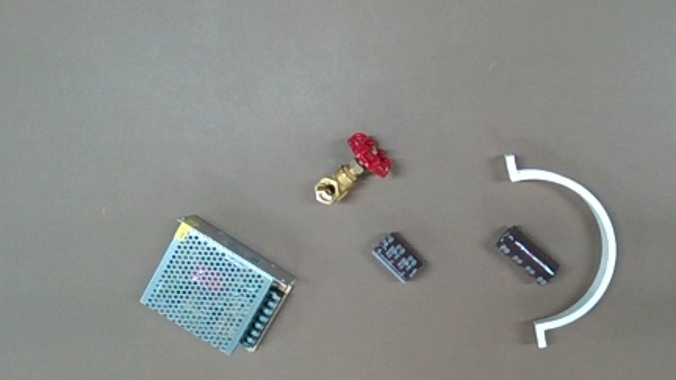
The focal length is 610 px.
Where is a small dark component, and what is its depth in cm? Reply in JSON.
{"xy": [517, 244], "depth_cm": 60.0}
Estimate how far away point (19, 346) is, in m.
0.68
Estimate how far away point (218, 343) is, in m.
0.63
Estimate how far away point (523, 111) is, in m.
0.60
